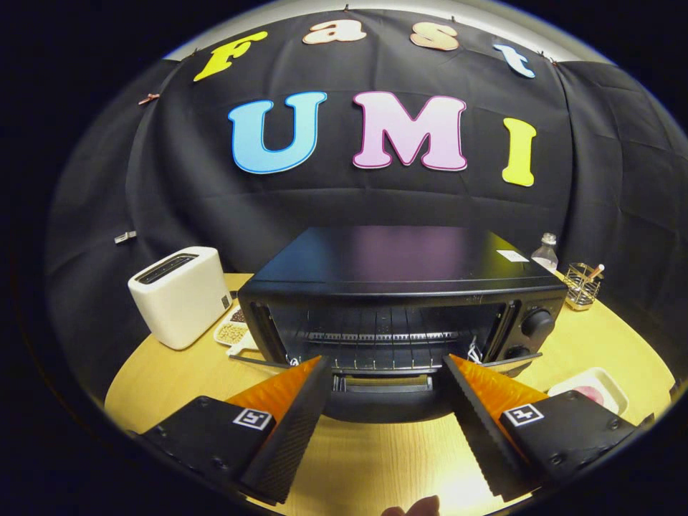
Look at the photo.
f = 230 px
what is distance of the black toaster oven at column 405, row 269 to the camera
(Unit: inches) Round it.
~9 inches
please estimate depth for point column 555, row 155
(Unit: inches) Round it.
~22 inches
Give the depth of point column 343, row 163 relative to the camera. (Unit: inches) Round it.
~26 inches
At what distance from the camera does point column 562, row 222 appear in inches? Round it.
~26 inches
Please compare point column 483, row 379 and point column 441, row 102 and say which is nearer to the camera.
point column 483, row 379
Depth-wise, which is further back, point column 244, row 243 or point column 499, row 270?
point column 244, row 243
